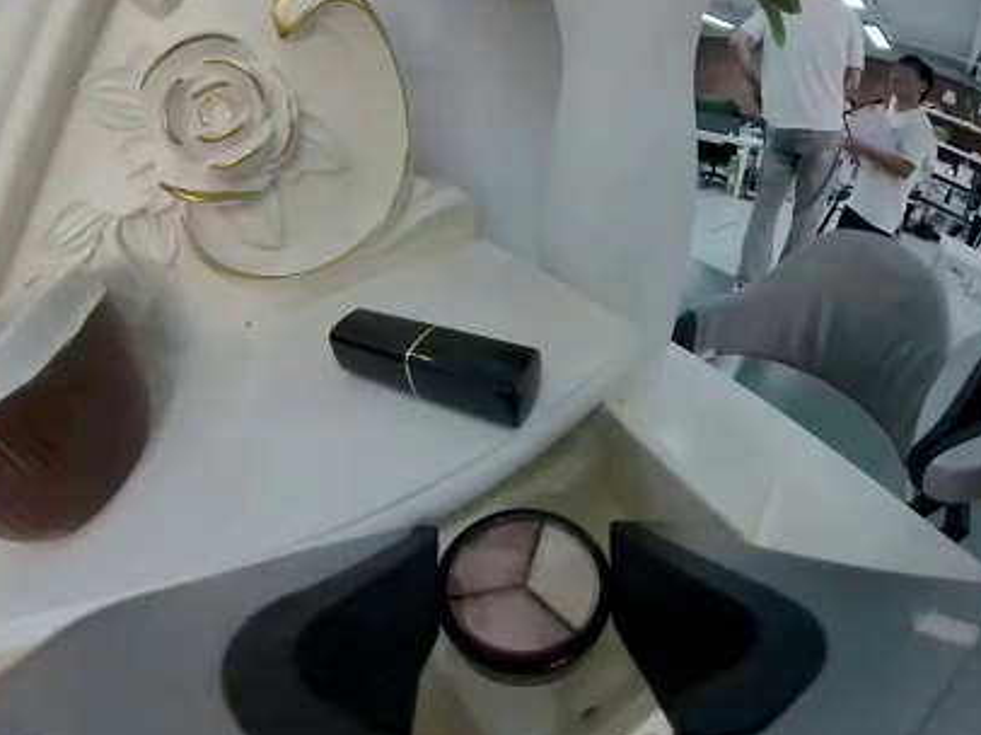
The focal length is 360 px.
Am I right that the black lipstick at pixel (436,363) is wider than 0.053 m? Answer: No.
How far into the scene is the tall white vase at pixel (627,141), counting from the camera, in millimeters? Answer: 150
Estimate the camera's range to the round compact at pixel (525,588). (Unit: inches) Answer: 3
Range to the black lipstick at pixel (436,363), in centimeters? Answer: 11
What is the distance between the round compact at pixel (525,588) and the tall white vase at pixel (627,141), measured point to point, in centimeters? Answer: 18
